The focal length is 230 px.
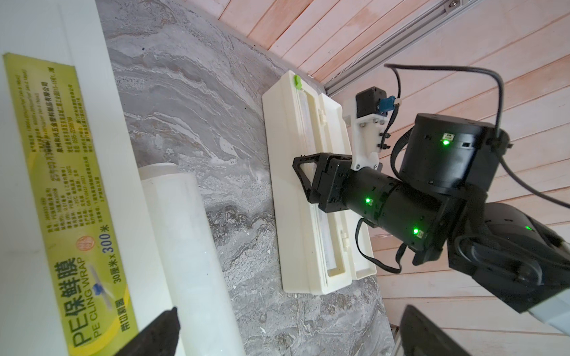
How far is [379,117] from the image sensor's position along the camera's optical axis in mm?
271

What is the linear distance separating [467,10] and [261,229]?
2.212 feet

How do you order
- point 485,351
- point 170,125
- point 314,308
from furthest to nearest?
point 485,351 > point 314,308 > point 170,125

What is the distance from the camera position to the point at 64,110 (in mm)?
138

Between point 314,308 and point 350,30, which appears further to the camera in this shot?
point 350,30

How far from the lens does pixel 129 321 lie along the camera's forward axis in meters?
0.131

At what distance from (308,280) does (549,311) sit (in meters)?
0.224

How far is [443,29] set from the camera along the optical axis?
0.573 m

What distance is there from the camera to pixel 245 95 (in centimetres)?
40.4

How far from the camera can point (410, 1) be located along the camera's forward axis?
53.3 cm

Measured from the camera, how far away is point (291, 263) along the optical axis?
33.1cm

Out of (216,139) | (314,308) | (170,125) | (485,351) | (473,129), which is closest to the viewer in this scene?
(473,129)

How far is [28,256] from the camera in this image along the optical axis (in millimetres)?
111

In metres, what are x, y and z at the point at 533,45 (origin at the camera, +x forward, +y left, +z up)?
(0.486, -0.529, 0.263)

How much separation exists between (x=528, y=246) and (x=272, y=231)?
0.922ft

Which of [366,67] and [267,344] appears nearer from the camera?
[267,344]

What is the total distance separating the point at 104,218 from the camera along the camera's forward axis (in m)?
0.137

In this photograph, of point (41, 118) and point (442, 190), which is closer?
point (41, 118)

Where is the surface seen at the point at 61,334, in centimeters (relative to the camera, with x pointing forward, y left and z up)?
(11.0, 11.0, -7.3)

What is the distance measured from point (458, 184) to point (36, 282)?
0.917 ft

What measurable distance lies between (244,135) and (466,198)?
297 mm

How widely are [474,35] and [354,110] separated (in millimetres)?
506

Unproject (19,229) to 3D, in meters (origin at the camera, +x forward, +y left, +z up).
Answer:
(0.111, 0.129, -0.024)
